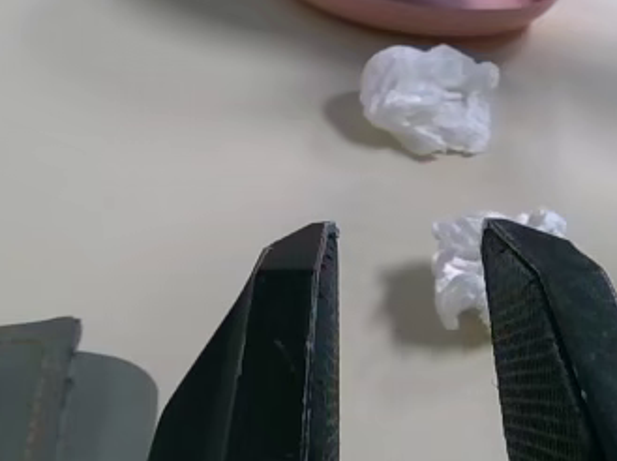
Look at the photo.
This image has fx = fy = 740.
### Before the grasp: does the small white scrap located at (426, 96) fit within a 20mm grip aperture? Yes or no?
No.

